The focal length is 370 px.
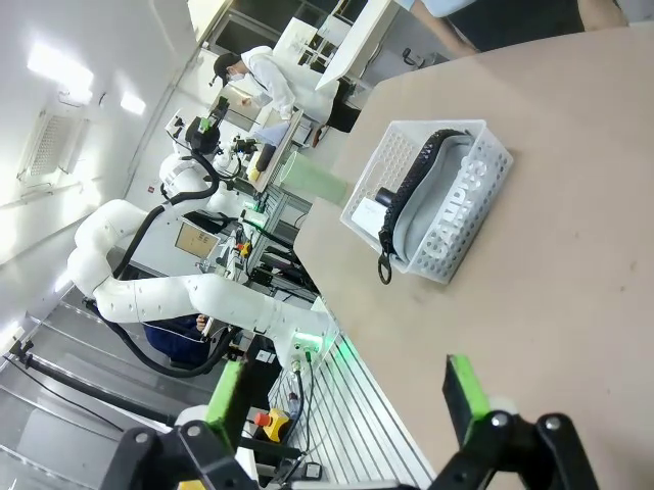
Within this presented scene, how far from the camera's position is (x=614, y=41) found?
12.37 inches

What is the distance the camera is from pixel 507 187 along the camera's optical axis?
432mm

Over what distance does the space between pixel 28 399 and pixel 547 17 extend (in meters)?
4.087

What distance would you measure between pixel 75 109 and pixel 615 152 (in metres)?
3.340

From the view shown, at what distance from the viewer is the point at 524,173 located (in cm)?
41.3

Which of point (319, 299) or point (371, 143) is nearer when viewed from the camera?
point (371, 143)

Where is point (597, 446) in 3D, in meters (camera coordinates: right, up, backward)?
(0.218, -0.157, -0.212)

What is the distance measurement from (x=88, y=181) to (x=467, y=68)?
402.0 centimetres

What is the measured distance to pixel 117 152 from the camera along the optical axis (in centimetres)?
392.5

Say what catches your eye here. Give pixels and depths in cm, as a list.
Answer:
- basket (465, 218): 44.4 cm

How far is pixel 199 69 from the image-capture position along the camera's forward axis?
4783 millimetres

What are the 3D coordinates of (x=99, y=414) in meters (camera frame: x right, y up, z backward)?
(-2.128, -1.516, -2.760)

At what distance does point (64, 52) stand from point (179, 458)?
115.62 inches

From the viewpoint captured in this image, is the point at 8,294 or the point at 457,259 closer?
the point at 457,259

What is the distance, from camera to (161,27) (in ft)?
10.612

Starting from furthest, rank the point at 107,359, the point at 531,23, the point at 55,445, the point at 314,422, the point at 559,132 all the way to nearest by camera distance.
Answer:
the point at 107,359 > the point at 55,445 > the point at 314,422 > the point at 531,23 > the point at 559,132

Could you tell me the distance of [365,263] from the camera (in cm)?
69.4

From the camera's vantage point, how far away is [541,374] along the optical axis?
0.966ft
